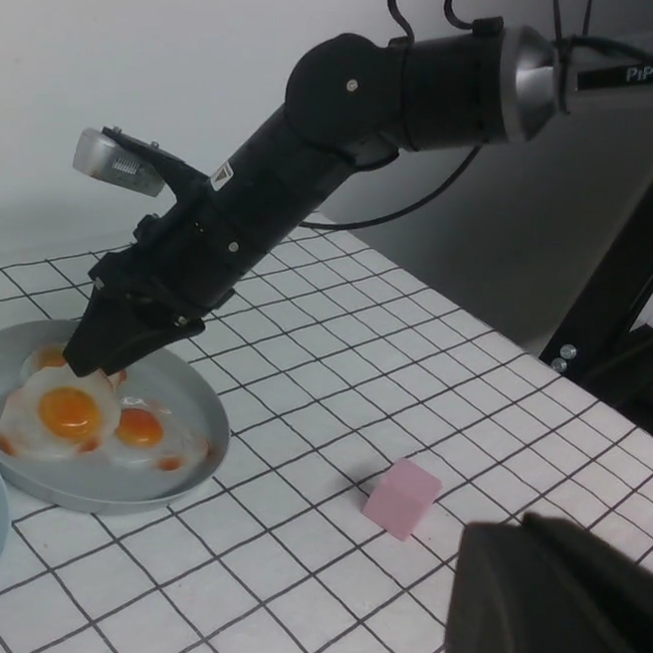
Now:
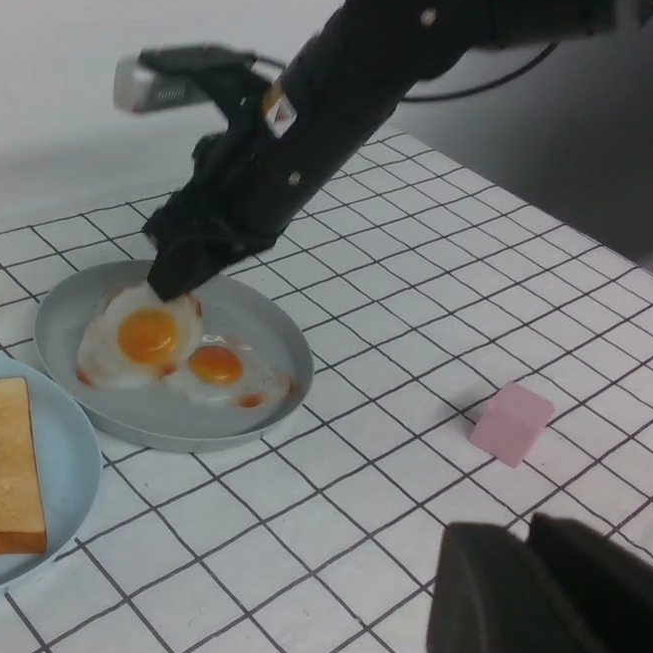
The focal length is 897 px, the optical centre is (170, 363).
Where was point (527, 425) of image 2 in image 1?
[415, 500]
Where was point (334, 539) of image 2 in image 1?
[228, 606]
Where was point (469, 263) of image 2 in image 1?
[371, 340]
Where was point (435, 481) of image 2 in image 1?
[328, 551]
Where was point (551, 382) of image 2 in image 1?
[442, 459]
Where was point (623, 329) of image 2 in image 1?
[510, 412]
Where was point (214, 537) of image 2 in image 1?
[110, 600]
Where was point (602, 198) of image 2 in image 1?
[499, 284]
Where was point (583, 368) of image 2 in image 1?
[472, 447]
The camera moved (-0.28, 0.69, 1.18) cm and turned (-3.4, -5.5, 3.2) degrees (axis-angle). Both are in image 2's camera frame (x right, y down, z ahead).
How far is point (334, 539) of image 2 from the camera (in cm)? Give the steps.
Match in image 1: (228, 606)
Lens distortion: small
Corrected for the turn = (228, 606) rotated by (3.4, 5.5, -3.2) degrees = (326, 546)
Disparity in x = 326 − 334 = -8 px, too small to triangulate
Depth ≈ 52.6 cm
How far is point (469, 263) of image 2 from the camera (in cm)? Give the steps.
Match in image 1: (371, 340)
Lens distortion: small
Corrected for the turn = (371, 340) rotated by (3.4, 5.5, -3.2) degrees = (461, 271)
Disparity in x = 461 − 469 = -8 px, too small to triangulate
Depth ≈ 85.3 cm
